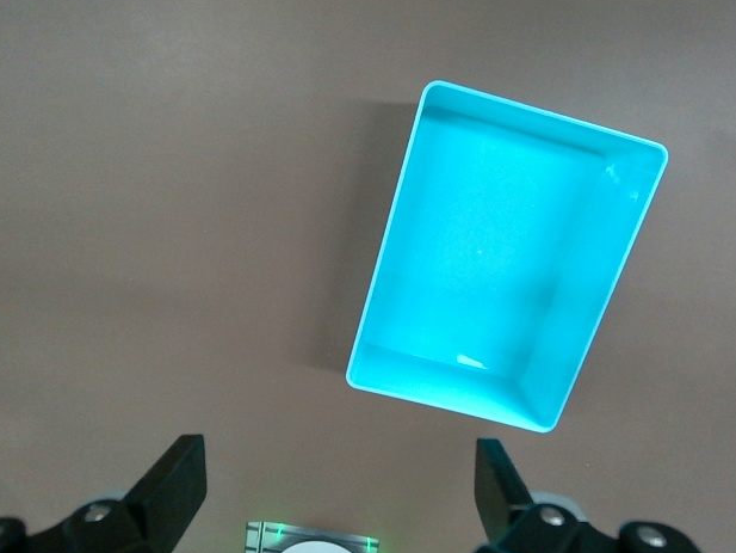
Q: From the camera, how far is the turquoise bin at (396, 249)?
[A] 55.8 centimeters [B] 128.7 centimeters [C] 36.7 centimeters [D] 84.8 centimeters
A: [A]
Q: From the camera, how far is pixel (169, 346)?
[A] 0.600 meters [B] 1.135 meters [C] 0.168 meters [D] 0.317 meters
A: [A]
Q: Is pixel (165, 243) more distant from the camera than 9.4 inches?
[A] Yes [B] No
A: [A]
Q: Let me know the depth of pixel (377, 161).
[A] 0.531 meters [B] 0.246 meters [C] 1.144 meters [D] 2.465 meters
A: [A]
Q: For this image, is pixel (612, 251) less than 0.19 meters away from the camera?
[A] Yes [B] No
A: [B]
